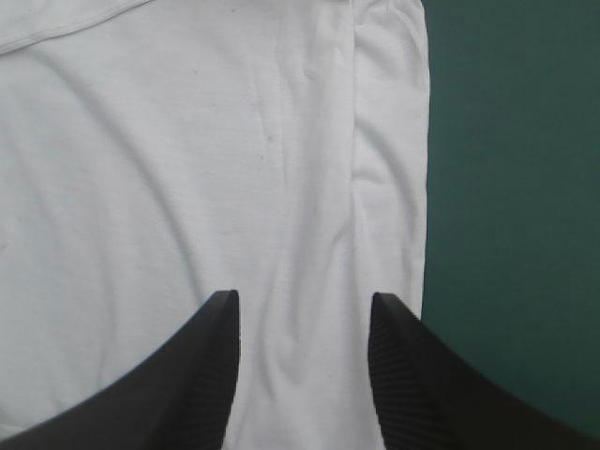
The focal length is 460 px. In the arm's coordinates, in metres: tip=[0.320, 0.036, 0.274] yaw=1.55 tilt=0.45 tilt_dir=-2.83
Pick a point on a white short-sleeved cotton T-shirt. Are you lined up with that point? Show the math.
White short-sleeved cotton T-shirt: at (197, 149)
Spot straight below the gripper: (343, 270)
Offset right in the image ≈ -0.103 m
Offset up in the image ≈ 0.082 m
Image right, in the arm's axes = (cos(yaw), sin(yaw)) = (cos(1.55), sin(1.55)) = (0.021, 1.000)
Image up, in the arm's axes = (-sin(yaw), cos(yaw)) = (-1.000, 0.021)
Move = offset right * image right + offset up * image up = -0.103 * (0.021, 1.000) + 0.082 * (-1.000, 0.021) = (-0.084, -0.101) m
Goal = tip + move = (0.320, 0.036) + (-0.084, -0.101) = (0.236, -0.065) m
Distance to move = sqrt((-0.084)^2 + (-0.101)^2) = 0.131 m
Lined up (within 0.02 m)? 0.131 >= 0.02, so no
